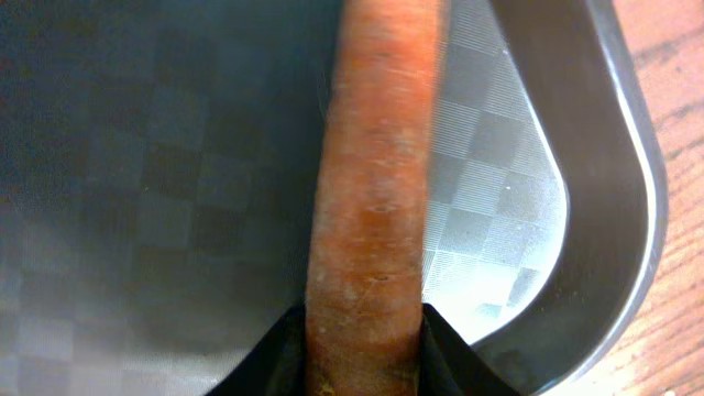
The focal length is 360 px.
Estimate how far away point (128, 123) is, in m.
0.079
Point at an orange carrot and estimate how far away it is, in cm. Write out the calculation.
Location: (363, 289)
Edges: (317, 193), (426, 200)
Apparent size = sqrt((426 - 317)^2 + (200 - 193)^2) = 109 px
True size ≈ 2.4 cm
Depth = focal length * true size / apparent size = 360 * 2.4 / 109 = 7.9 cm
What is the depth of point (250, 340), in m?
0.096
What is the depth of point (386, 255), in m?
0.074
